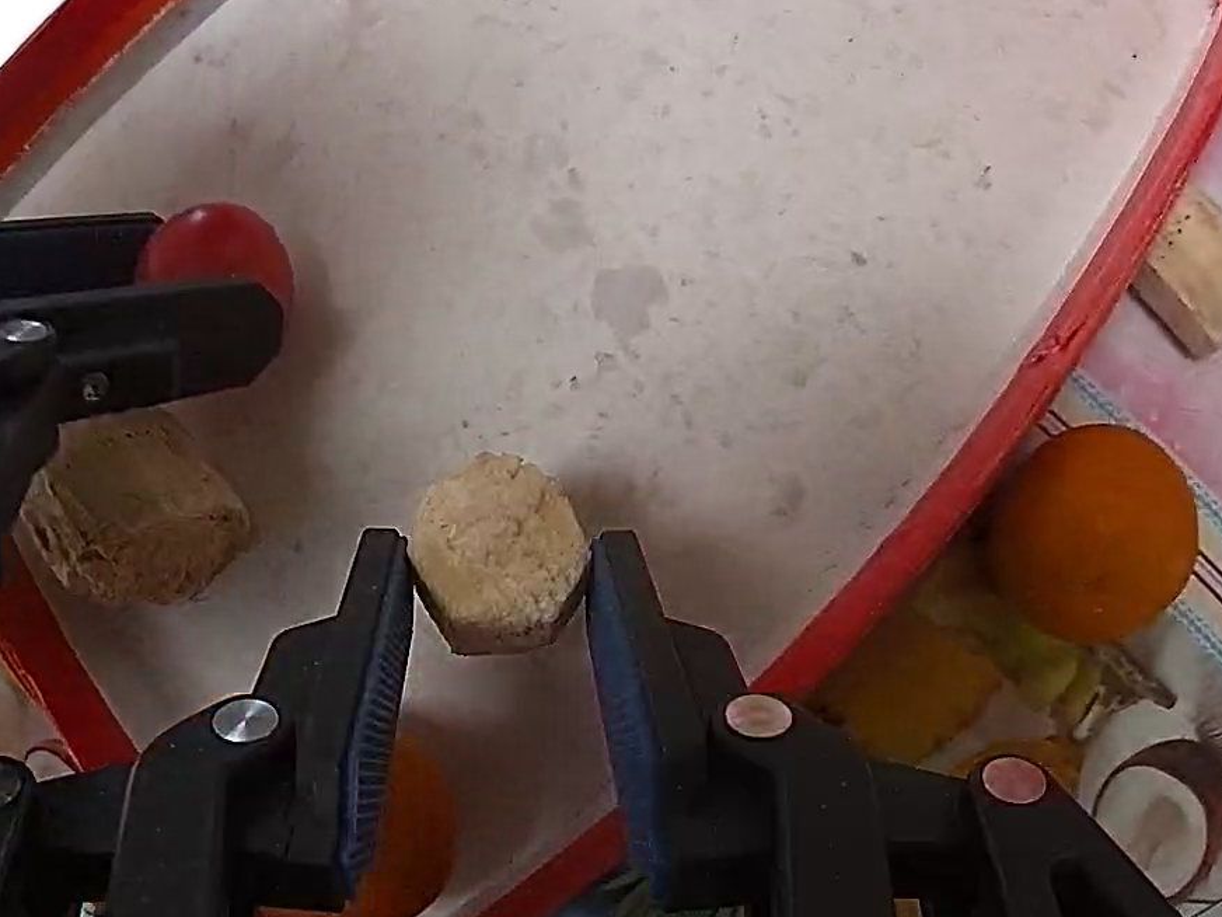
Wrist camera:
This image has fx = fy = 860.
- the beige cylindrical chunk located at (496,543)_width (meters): 0.023
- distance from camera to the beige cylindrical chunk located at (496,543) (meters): 0.112
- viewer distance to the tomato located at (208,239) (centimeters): 14.5
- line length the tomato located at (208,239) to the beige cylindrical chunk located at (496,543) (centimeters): 7.5
